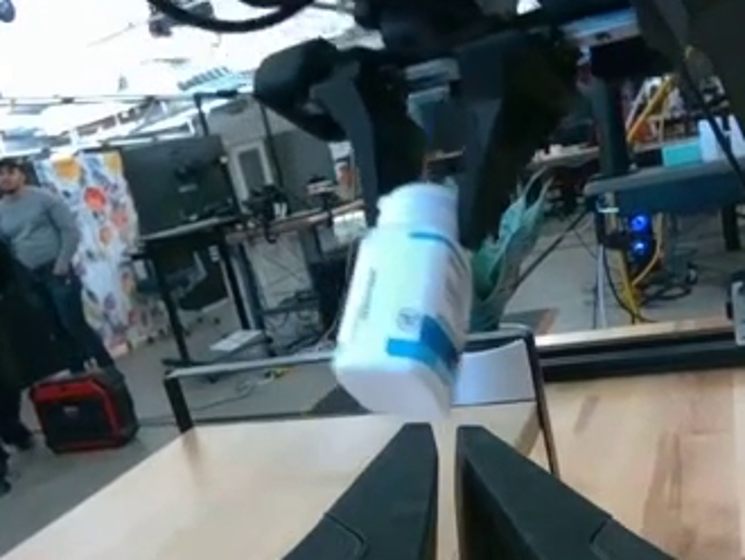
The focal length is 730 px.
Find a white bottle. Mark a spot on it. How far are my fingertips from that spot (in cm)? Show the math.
Where the fingertips would meet: at (446, 455), depth ~ 11.0 cm
White bottle: at (409, 287), depth ~ 24.8 cm
Ahead = object depth - fingertip depth = 24.8 - 11.0 = 13.8 cm
Right of the fingertips ~ 0.0 cm
Down from the fingertips ~ -3.2 cm
Total distance = sqrt(ahead**2 + right**2 + down**2) = sqrt(13.8**2 + 0.0**2 + (-3.2)**2) = 14.2 cm
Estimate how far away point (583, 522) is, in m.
0.073
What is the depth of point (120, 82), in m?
4.454
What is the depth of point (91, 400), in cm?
308.3
